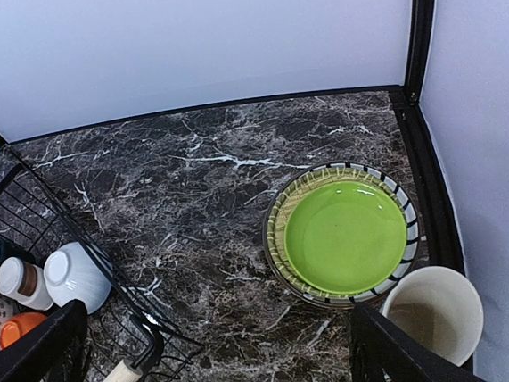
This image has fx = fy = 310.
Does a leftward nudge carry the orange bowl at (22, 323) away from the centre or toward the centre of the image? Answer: away from the centre
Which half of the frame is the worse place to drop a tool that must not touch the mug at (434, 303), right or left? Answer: right
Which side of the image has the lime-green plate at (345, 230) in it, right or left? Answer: right
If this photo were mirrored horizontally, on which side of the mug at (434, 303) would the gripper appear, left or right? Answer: right
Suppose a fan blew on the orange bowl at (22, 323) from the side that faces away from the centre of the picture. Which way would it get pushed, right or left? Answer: right
